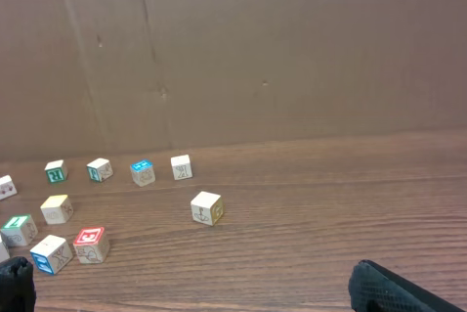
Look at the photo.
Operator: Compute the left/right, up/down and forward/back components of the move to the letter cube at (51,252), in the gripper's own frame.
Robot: The gripper should go 171 mm left, 176 mm down and 211 mm forward.
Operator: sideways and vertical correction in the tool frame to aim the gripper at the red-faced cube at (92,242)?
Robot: Shift 126 mm left and 168 mm down.
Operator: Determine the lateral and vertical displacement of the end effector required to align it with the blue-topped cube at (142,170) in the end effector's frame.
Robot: Shift 96 mm left and 161 mm down.
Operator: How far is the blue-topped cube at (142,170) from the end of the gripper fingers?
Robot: My estimate: 434 mm.
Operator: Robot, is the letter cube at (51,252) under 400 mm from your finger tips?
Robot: Yes
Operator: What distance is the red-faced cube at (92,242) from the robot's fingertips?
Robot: 304 mm in a straight line.
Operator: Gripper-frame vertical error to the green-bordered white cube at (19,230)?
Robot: Shift 187 mm down.
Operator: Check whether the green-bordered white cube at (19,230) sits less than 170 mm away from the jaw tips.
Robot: No
